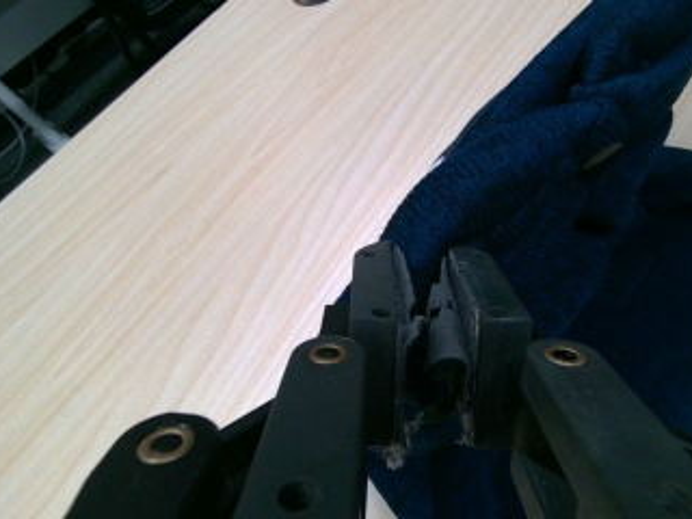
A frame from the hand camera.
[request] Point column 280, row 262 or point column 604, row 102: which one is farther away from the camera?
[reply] point column 280, row 262
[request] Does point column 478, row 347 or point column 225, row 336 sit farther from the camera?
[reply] point column 225, row 336
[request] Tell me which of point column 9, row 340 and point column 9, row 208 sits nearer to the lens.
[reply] point column 9, row 340
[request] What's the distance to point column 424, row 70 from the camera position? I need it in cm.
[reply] 32.4 cm
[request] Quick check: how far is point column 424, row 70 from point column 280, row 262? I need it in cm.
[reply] 17.0 cm
